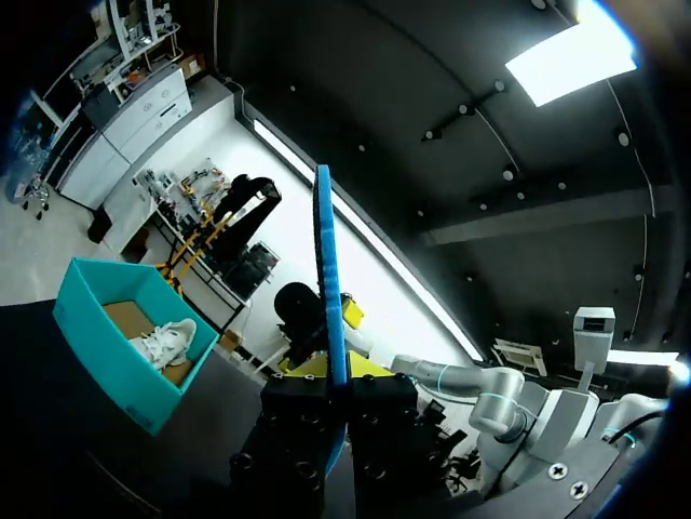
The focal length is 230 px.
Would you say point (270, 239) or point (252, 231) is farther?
point (270, 239)

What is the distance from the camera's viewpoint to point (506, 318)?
3.466 m

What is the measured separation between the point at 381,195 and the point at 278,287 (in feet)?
6.595

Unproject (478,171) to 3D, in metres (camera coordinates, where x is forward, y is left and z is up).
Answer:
(2.007, -1.470, 1.015)

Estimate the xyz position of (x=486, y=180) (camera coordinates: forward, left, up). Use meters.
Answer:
(2.013, -1.565, 0.929)

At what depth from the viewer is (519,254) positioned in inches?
92.19

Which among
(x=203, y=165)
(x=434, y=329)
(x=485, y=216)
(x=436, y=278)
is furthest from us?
(x=434, y=329)

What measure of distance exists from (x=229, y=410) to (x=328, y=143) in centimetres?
340.1

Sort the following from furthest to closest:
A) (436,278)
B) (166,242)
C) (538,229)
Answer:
(436,278) → (166,242) → (538,229)

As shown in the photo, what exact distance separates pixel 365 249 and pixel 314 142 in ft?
6.046

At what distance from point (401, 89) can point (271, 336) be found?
3458 mm

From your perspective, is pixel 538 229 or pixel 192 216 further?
pixel 192 216

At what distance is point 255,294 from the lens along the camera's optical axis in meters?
2.923

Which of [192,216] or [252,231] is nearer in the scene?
[252,231]

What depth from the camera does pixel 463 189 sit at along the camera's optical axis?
2.373 m

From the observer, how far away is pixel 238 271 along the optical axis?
2.510 m

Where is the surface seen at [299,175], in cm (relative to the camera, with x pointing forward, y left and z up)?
(330.6, 67.7, 138.4)

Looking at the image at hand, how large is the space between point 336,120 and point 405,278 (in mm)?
2606

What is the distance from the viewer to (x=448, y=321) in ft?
12.027

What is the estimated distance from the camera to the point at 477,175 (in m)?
2.057

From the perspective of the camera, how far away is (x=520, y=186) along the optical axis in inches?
67.10

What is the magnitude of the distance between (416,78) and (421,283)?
2842 millimetres

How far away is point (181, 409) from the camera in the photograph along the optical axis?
0.326m
